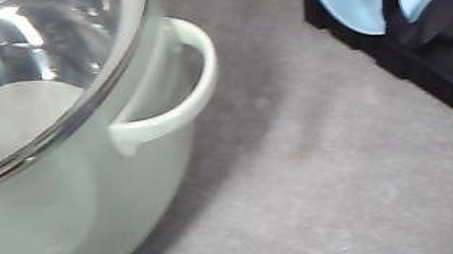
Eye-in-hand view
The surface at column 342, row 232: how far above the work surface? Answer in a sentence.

It's 0.0 inches up.

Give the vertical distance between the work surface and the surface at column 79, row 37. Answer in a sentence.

It's 2.2 inches up.

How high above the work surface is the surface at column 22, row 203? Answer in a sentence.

It's 4.6 inches up.

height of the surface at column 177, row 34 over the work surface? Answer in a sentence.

Its height is 4.7 inches.

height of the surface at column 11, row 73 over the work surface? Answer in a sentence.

It's 1.0 inches up.

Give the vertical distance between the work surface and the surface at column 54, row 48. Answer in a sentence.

Its height is 1.7 inches.

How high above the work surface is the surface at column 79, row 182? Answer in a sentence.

It's 4.2 inches up.

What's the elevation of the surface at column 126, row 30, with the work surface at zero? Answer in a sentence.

It's 5.2 inches up.

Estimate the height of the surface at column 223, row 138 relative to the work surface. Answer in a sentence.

Its height is 0.0 inches.

